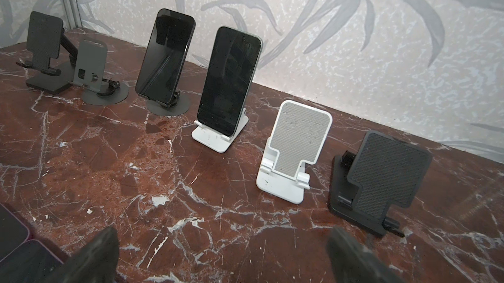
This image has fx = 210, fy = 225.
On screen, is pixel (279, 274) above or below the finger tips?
below
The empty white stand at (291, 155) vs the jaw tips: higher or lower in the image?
higher
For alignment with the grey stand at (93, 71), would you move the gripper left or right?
left
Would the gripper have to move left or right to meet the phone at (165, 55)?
left
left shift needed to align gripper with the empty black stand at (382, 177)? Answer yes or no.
no
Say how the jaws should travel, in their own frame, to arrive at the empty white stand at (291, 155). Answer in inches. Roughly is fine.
right 4 in, down 3 in, forward 7 in
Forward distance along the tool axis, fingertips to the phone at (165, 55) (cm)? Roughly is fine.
roughly 31 cm
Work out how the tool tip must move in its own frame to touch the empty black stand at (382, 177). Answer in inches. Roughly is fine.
right 8 in, down 3 in, forward 5 in
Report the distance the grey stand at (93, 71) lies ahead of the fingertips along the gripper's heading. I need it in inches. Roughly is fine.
roughly 12 in
